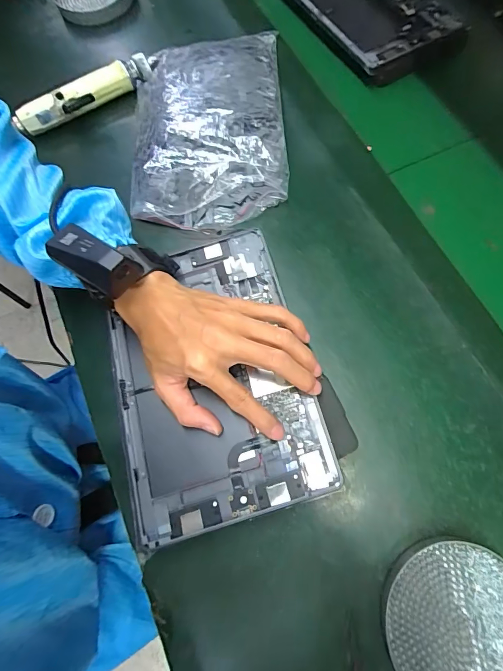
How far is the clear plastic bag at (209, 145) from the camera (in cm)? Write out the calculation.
Edges: (209, 41), (209, 234)
Physical size across the view ≈ 23.1 cm
Size in the image = 234 − 41 = 193 px
Focal length ≈ 360 px
Distance = focal length × physical size ÷ size in the image = 360 × 23.1 ÷ 193 = 43.1 cm
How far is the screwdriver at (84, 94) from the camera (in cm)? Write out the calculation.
Edges: (16, 127), (156, 60)
Physical size across the view ≈ 18.9 cm
Size in the image = √((156 − 16)² + (127 − 60)²) = 155 px
Distance = focal length × physical size ÷ size in the image = 360 × 18.9 ÷ 155 = 43.9 cm
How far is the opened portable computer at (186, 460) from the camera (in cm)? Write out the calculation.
Edges: (174, 253), (261, 515)
Physical size across the view ≈ 25.4 cm
Size in the image = √((261 − 174)² + (515 − 253)²) = 276 px
Distance = focal length × physical size ÷ size in the image = 360 × 25.4 ÷ 276 = 33.1 cm
